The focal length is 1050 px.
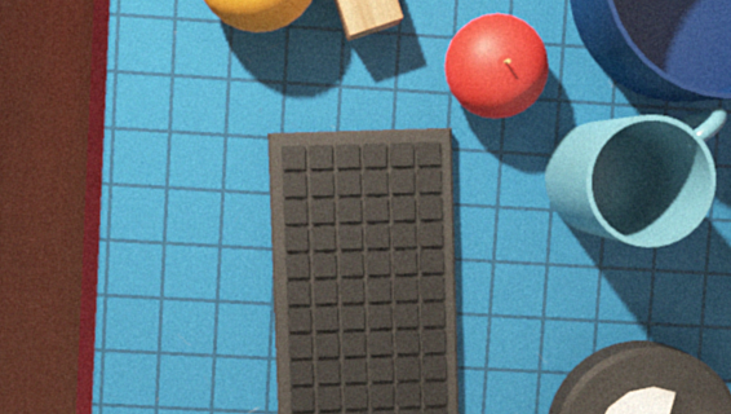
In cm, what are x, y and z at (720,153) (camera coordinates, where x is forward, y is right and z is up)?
(77.1, 25.9, 3.9)

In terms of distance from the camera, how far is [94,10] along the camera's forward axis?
1.538m

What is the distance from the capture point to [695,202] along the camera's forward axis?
2.217ft

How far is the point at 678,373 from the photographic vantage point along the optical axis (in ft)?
2.431

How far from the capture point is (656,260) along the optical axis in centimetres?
77.2

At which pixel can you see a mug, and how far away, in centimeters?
(636,176), 76.4 centimeters

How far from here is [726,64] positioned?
764 mm

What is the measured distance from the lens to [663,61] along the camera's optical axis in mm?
761

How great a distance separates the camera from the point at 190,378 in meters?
0.756

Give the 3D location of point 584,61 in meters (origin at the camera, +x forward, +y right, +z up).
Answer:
(0.762, 0.158, 0.105)

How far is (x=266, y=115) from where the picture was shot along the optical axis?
75.0cm

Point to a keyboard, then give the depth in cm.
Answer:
(366, 335), 74.8 cm
